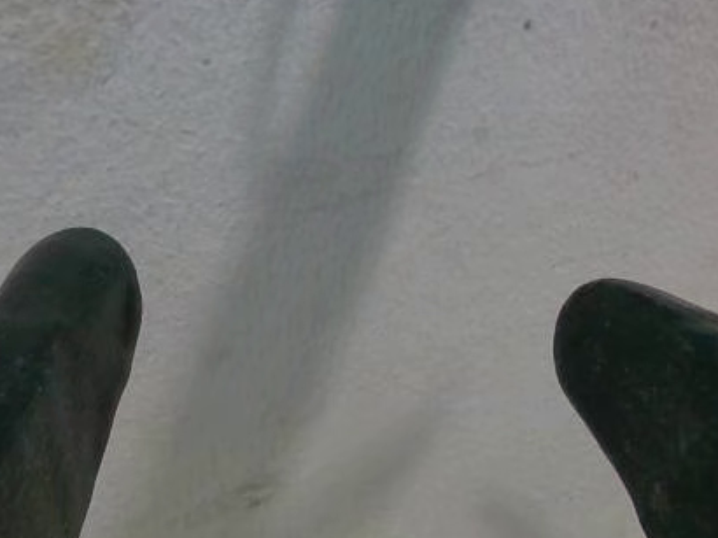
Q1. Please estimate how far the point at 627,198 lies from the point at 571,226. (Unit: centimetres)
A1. ~2.1 centimetres

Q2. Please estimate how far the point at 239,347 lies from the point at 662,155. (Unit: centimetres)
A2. ~14.4 centimetres

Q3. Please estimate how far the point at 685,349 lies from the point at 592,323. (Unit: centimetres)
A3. ~1.9 centimetres

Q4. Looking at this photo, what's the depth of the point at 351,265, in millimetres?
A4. ~203 millimetres

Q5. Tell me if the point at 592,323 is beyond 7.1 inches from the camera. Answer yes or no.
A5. No

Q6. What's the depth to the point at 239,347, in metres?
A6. ~0.202 metres

